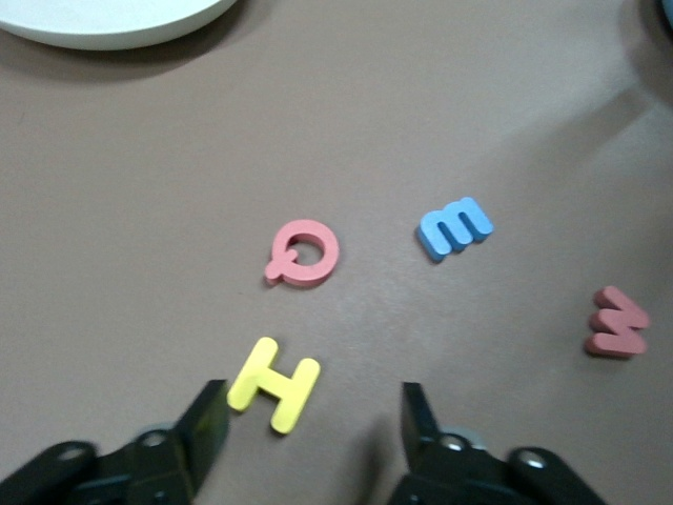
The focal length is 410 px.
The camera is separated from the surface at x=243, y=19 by 0.270 m.
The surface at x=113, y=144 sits 0.218 m from the camera.
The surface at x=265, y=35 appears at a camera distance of 0.266 m.
